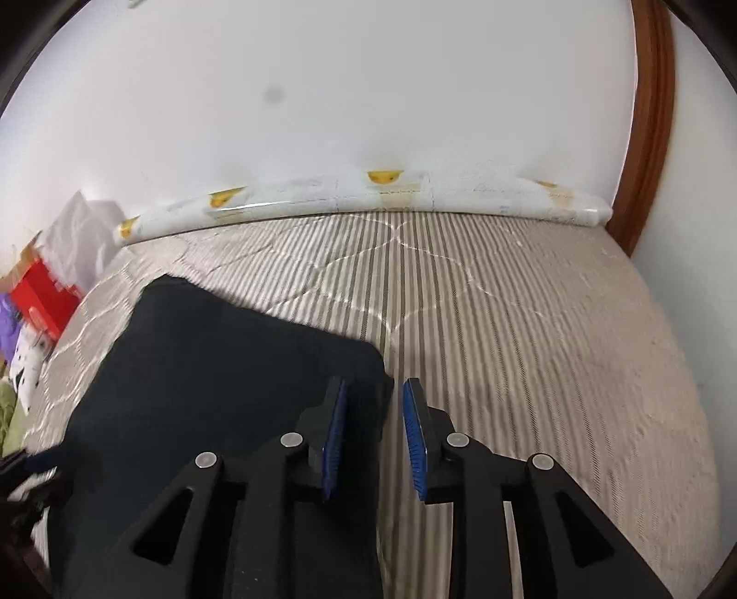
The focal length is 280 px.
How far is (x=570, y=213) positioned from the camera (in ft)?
1.07

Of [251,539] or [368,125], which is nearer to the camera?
[251,539]

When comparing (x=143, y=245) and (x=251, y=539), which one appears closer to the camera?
(x=251, y=539)

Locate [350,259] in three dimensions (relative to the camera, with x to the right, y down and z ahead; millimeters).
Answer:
(-25, -56, 297)

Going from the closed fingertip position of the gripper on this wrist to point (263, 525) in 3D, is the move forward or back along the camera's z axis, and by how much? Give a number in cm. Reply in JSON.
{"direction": "back", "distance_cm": 8.2}

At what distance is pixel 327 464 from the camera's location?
2.87 inches

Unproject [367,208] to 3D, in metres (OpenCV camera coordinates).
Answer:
(-0.008, -0.139, 0.363)

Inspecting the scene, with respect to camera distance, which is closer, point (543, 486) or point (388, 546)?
point (543, 486)

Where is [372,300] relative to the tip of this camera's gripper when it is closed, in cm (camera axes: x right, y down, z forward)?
(-0.2, -4.8, 12.7)

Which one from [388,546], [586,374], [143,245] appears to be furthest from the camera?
[143,245]

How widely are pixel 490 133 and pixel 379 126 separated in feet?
0.50

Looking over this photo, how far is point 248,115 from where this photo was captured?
301 millimetres

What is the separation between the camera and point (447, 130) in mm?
317

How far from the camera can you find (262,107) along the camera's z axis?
294 millimetres

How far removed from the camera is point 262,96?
0.927 ft

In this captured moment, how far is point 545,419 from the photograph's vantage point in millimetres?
171

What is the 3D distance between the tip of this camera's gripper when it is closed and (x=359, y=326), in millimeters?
111

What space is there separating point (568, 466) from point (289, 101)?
486mm

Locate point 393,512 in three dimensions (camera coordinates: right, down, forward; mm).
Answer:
(12, 118, 139)

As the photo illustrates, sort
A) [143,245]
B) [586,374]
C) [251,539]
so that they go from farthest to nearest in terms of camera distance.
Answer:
[143,245], [586,374], [251,539]

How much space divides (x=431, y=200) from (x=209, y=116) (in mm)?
351

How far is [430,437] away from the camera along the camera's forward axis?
8.2cm

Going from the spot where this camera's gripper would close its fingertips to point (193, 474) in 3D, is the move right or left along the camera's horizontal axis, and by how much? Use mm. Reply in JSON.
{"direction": "left", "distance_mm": 52}

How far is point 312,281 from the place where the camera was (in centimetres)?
27.7

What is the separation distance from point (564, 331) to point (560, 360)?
0.03m

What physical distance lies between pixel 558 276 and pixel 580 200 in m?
0.19

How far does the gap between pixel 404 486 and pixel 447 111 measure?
16.00 inches
